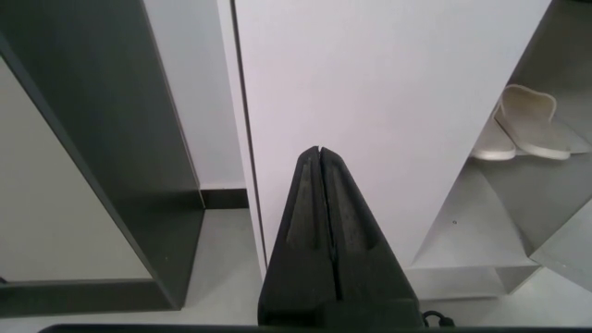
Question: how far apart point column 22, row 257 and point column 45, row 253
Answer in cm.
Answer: ~4.2 cm

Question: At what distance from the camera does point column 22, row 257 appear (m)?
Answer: ~0.505 m

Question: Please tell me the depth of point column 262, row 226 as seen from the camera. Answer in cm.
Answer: ~52.1 cm

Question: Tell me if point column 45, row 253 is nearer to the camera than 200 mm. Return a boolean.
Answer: false

